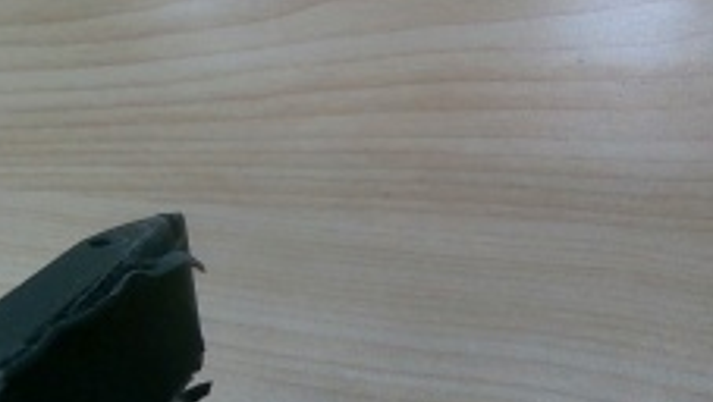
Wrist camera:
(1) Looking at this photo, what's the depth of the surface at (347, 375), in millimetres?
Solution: 123 mm
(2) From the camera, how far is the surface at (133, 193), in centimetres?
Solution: 16.2 cm
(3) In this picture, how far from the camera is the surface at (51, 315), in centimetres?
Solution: 7.0 cm
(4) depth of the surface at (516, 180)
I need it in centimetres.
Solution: 14.1 cm
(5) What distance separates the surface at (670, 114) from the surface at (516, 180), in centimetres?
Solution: 3.9 cm
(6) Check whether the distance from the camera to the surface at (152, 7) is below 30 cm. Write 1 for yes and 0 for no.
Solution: 1
